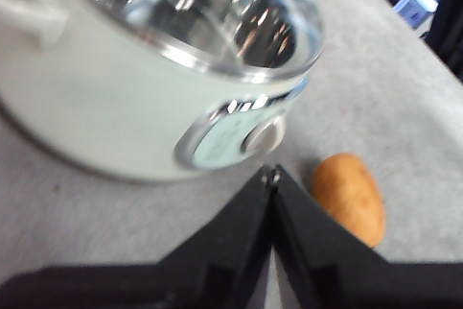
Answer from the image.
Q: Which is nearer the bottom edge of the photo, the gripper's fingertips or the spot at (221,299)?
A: the spot at (221,299)
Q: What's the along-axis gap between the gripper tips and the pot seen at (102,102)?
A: approx. 14.4 centimetres
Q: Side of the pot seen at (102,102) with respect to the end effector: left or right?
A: left
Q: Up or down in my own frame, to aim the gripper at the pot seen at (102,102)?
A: down
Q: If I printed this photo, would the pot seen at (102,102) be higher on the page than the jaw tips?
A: yes
